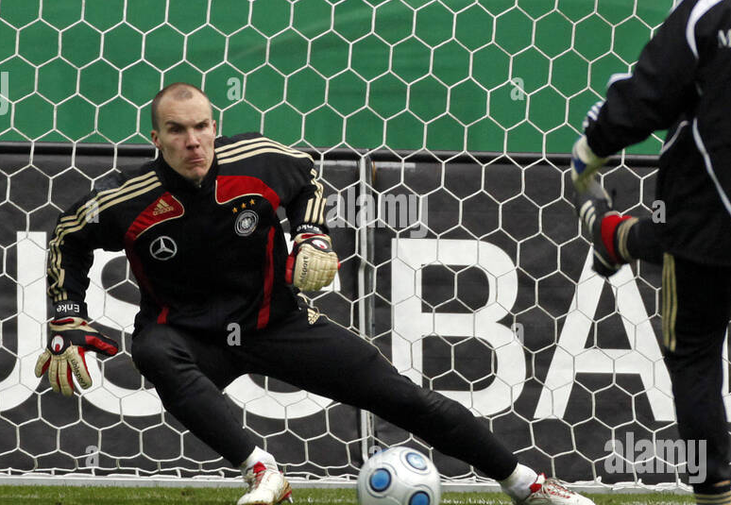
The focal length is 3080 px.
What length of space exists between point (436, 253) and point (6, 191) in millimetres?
1554

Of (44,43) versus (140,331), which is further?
(44,43)

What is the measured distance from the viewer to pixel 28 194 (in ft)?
36.0

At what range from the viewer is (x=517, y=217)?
11209mm

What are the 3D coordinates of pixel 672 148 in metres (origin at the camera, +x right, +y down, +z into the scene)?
(0.68, -0.23, 6.85)

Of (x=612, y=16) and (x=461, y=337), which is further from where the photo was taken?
(x=612, y=16)

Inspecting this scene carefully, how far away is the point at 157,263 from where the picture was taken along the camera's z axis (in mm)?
9268

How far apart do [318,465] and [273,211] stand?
5.80 feet

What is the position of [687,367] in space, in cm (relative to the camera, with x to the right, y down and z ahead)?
(70, 25, 673)

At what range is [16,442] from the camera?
10.8 metres

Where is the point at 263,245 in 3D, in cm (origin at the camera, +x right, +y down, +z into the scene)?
(-31, -2, 940)

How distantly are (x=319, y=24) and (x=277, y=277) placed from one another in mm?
3751

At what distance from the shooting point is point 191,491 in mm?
10501

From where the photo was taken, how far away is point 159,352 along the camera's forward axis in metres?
9.05

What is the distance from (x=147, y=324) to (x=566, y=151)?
13.0 ft

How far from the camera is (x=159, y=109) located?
29.7 feet

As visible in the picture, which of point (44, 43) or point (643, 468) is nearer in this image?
point (643, 468)

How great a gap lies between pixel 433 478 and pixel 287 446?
313 centimetres

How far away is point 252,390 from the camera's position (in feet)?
36.6

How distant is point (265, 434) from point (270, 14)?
8.62ft

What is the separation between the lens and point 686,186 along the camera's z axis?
6759 mm

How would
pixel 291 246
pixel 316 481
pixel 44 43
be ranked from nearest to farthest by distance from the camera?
pixel 291 246 < pixel 316 481 < pixel 44 43

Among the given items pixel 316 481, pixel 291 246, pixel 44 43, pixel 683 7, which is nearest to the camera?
pixel 683 7
